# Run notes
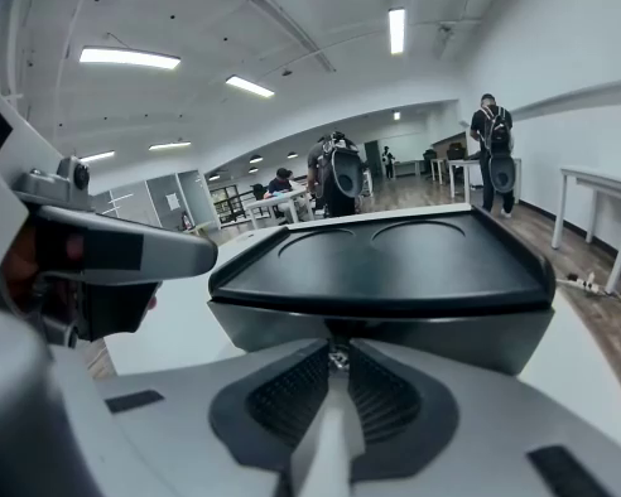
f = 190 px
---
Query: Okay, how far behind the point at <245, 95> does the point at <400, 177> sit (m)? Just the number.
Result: 1.27
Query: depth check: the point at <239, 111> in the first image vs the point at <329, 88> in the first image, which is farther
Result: point at <239, 111> in the first image
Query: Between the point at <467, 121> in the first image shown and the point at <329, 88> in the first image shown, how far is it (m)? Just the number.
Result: 3.13
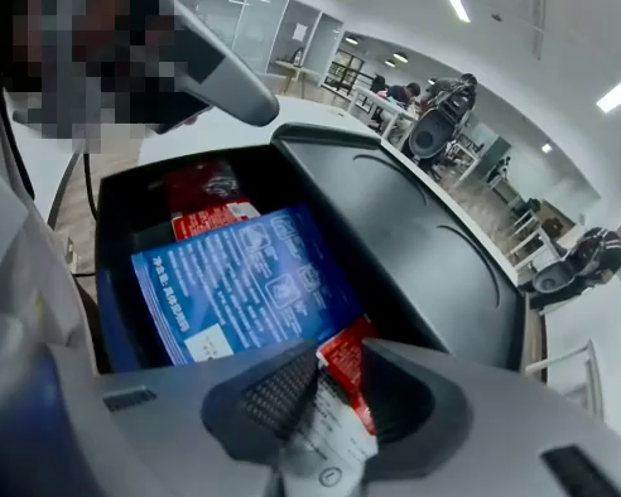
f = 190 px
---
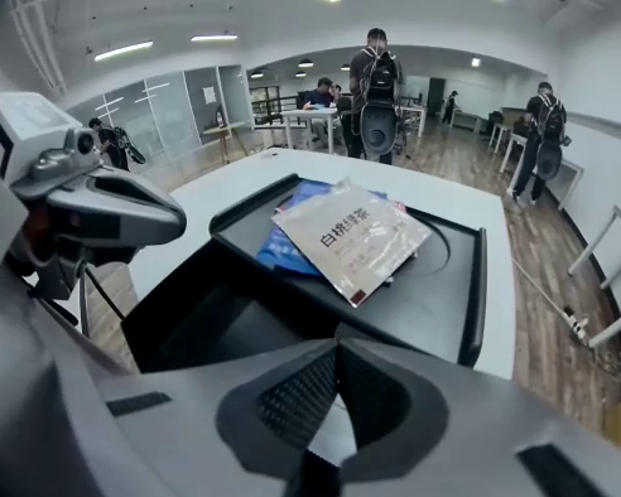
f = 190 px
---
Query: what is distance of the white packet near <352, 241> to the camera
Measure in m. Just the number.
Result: 0.13
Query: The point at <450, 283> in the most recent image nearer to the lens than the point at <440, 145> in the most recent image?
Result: Yes.
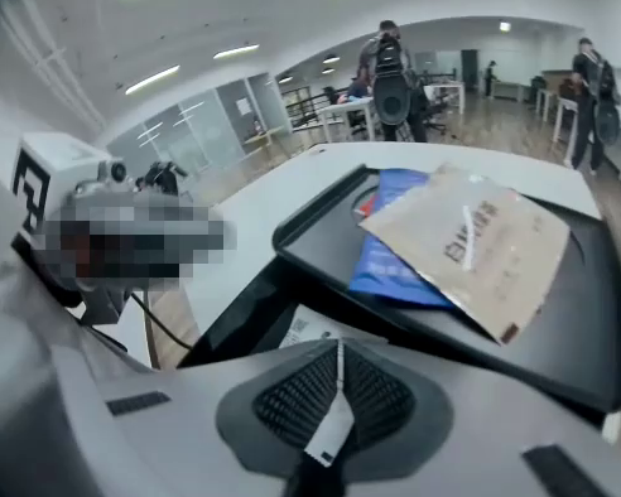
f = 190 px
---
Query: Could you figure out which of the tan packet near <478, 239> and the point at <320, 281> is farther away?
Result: point at <320, 281>
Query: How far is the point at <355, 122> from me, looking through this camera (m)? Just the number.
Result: 2.91
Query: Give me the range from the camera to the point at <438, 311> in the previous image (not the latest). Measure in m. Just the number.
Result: 0.10
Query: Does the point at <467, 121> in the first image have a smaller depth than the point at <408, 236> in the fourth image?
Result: No.
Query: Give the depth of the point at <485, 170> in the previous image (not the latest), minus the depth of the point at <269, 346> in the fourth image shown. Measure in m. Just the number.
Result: 2.07
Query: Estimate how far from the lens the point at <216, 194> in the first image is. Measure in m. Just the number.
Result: 5.56
